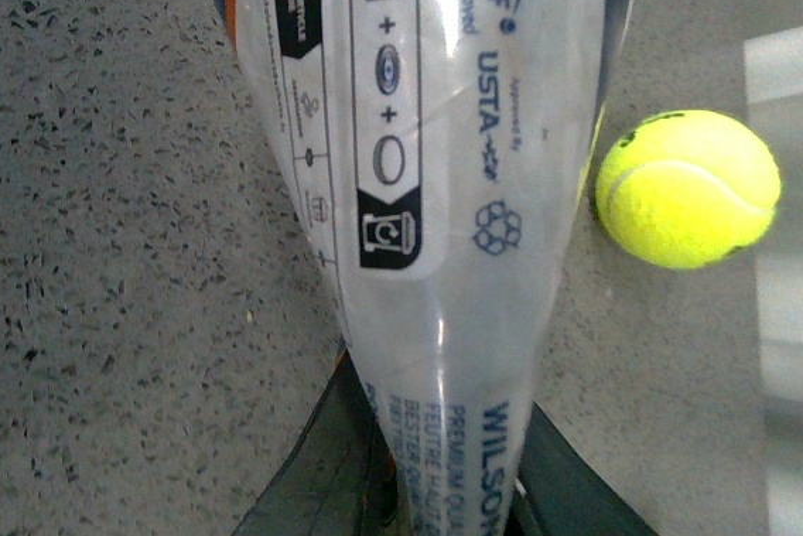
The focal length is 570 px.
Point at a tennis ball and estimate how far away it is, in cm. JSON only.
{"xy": [687, 184], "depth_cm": 21.0}
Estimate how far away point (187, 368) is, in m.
0.148
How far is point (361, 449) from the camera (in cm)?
6.7
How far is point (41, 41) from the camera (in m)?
0.132
